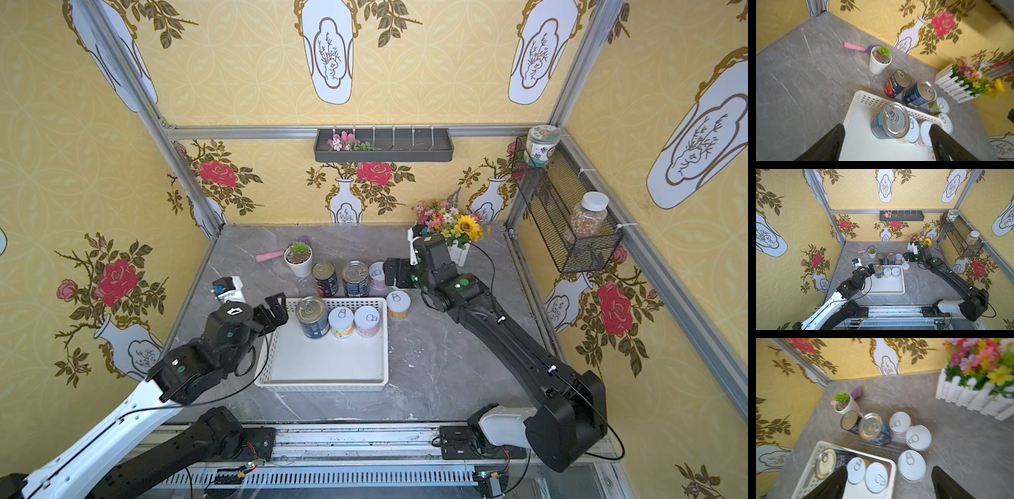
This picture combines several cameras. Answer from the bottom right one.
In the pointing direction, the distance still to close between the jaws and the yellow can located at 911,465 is 11.2 centimeters.
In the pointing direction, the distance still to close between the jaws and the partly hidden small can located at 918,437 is 16.3 centimeters.
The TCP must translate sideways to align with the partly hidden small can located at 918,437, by 9.3 centimeters to the right.
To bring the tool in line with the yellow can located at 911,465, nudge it right.
